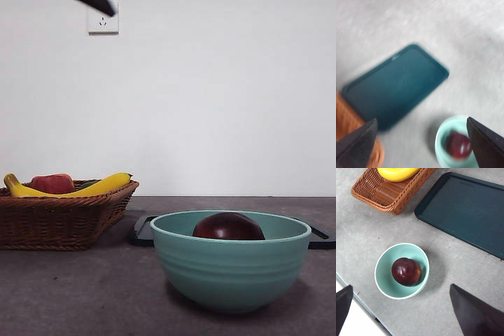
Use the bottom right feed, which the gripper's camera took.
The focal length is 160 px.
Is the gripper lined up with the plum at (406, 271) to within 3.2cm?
Nope.
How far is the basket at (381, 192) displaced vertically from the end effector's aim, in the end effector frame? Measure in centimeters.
Up 6.5cm.
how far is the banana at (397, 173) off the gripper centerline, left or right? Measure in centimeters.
Left 1.3cm.
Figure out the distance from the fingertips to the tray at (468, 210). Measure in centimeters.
32.7cm.
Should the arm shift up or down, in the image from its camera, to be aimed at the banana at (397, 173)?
Up.
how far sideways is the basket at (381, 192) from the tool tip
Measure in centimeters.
Left 6.3cm.
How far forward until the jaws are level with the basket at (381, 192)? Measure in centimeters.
43.9cm.
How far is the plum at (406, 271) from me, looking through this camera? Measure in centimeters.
31.3cm.
